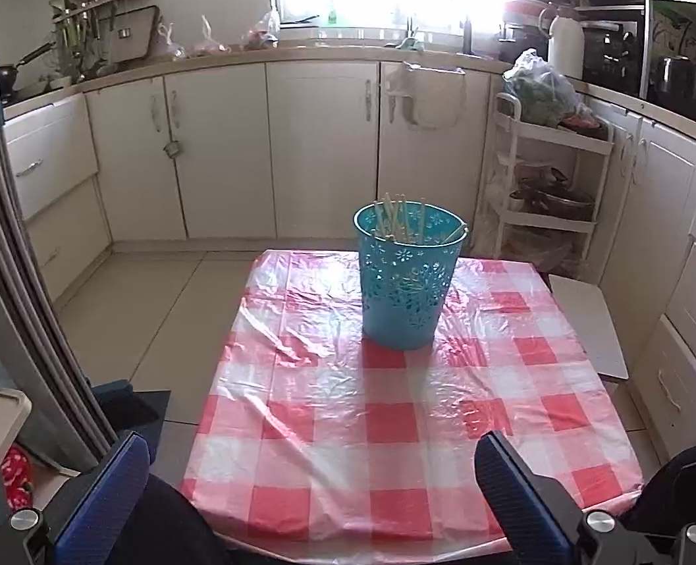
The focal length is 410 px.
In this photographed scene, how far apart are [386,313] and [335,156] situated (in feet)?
3.546

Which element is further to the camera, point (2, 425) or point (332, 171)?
point (332, 171)

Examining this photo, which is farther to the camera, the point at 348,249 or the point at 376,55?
the point at 348,249

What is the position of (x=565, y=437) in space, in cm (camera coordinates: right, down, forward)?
(27.2, 18.1, 42.1)

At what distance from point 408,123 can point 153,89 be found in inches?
38.31

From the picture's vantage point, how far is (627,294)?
114.0cm

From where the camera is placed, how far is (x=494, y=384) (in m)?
0.507

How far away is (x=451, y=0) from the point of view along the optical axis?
160.9 cm

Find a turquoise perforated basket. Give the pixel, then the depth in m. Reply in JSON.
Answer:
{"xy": [406, 281], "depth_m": 0.503}

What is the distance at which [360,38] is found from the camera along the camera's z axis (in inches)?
66.97

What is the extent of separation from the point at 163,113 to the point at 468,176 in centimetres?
120.6

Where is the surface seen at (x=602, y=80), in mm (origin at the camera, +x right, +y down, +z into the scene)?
(1103, -884, 1326)

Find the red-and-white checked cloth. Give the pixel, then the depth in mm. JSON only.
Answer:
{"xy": [398, 420], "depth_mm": 459}

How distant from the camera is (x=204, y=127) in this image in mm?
1412

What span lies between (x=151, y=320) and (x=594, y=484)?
4.583 ft

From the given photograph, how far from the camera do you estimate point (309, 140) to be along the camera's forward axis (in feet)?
4.756

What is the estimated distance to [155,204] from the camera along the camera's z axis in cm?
159.9

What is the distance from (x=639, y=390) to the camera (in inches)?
39.43

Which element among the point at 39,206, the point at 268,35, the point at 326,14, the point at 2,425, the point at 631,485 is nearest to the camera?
the point at 2,425

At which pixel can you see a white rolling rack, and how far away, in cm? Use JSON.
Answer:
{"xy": [557, 221], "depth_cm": 130.7}
